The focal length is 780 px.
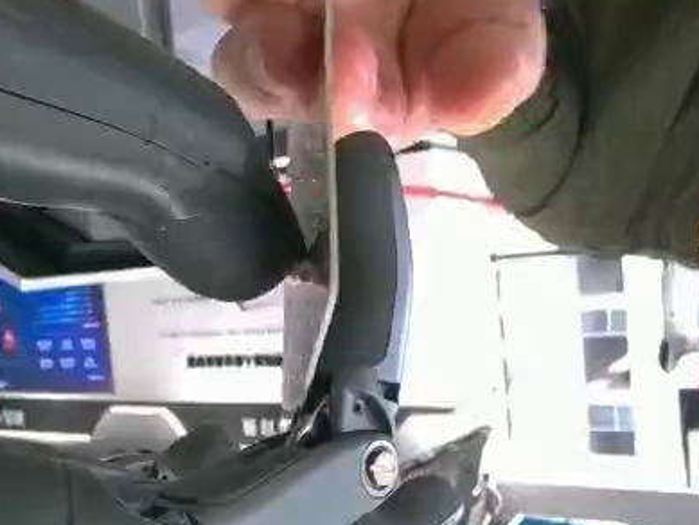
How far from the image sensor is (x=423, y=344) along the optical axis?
5.153 metres

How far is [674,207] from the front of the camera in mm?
734

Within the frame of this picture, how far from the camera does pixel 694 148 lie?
71.5 cm

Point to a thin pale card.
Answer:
[315,207]

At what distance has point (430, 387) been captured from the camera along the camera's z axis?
516.5 cm

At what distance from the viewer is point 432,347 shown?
17.027 ft
